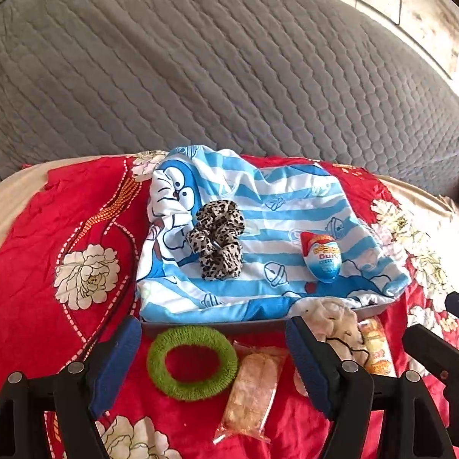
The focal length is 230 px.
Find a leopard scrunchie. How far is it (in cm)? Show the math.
Pixel: (213, 238)
Edge pixels: (186, 238), (238, 241)
Size in the image = √((238 − 186)² + (241 − 238)²) = 52 px
Actual size ≈ 6.1 cm
Distance from the camera = focal length × actual size ÷ size in the image = 230 × 6.1 ÷ 52 = 27.0 cm
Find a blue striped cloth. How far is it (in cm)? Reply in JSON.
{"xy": [280, 202], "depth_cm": 34.8}
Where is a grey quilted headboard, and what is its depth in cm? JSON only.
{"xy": [308, 77], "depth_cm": 43.3}
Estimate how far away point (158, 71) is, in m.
0.39
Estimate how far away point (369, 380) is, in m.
0.06
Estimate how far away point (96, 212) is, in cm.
32.1
